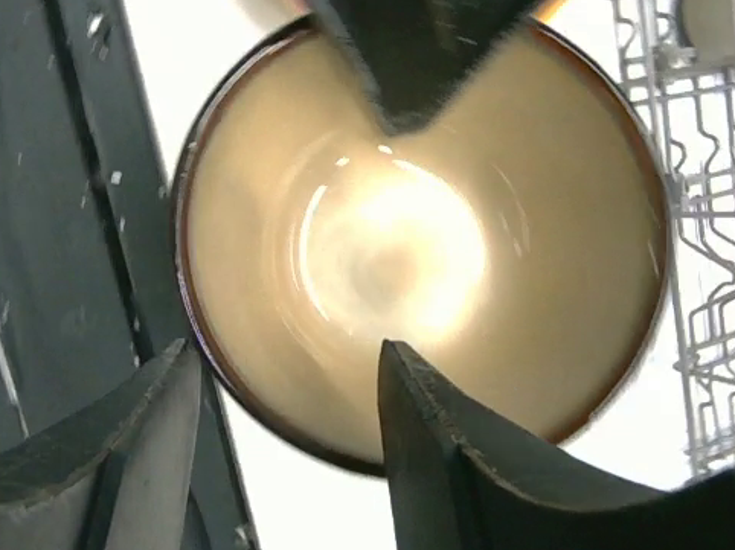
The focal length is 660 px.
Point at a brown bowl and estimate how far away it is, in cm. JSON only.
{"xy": [465, 238], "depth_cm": 18.4}
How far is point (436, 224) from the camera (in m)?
0.187
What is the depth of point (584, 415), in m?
0.142
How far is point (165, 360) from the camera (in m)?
0.123
